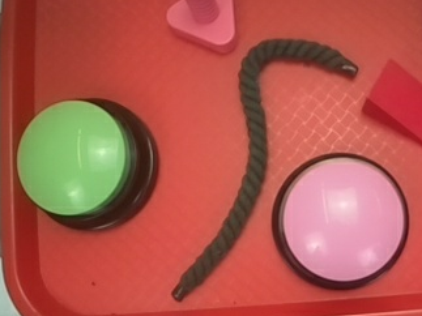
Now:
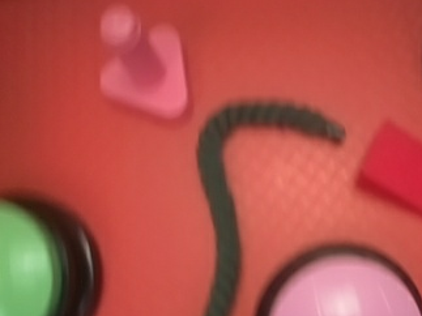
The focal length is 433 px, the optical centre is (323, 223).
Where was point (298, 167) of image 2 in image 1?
[318, 95]
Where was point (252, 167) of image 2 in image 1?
[282, 92]
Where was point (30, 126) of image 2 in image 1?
[109, 48]
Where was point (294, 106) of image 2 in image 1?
[319, 45]
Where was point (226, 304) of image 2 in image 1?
[253, 197]
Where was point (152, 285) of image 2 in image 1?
[197, 178]
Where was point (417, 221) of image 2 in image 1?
[410, 145]
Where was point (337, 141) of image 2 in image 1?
[351, 77]
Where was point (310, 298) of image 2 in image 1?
[318, 188]
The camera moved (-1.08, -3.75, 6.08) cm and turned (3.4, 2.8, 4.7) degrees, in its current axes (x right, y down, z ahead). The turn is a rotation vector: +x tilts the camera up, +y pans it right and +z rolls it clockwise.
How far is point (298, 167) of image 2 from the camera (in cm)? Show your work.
In image 1: (318, 95)
Lens distortion: small
Without the rotation = (318, 95) rotated by (-3.4, -2.8, -4.7) degrees = (288, 124)
Parallax in y = 124 − 167 = -43 px
Pixels from centre = 124 − 223 = -99 px
Depth = (focal length × move down − pixels from centre × move ahead) / parallax = (433 × (-3.75) − (-99) × 6.08) / (-43) = (-1623.75 − (-601.92)) / (-43) = -1021.83 / (-43) = 23.8 cm
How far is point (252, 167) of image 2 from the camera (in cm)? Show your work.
In image 1: (282, 92)
Lens distortion: small
Without the rotation = (282, 92) rotated by (-3.4, -2.8, -4.7) degrees = (252, 123)
Parallax in y = 123 − 167 = -44 px
Pixels from centre = 123 − 223 = -100 px
Depth = (focal length × move down − pixels from centre × move ahead) / parallax = (433 × (-3.75) − (-100) × 6.08) / (-44) = (-1623.75 − (-608)) / (-44) = -1015.75 / (-44) = 23.1 cm
